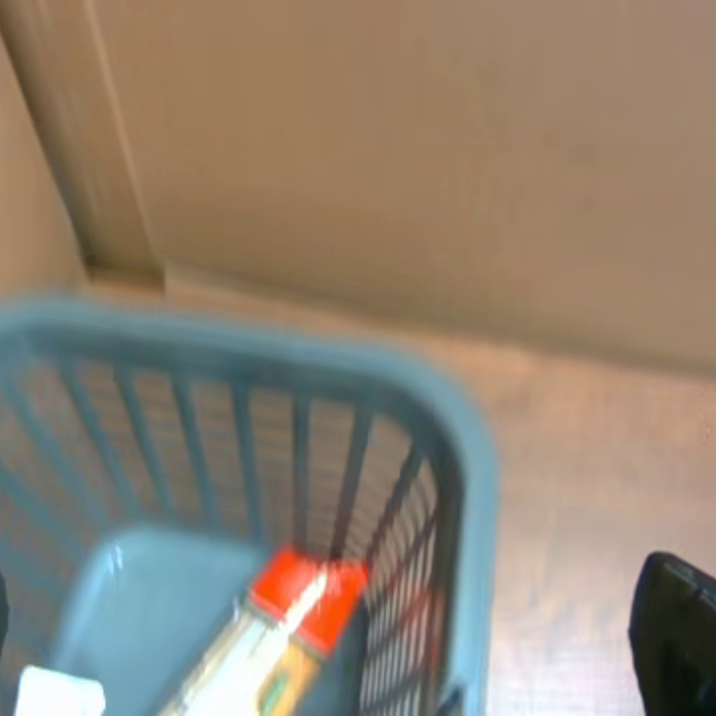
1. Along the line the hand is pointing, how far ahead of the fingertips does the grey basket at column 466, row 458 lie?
around 18.1cm
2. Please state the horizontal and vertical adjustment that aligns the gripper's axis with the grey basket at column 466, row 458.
right 7.5cm / down 10.2cm
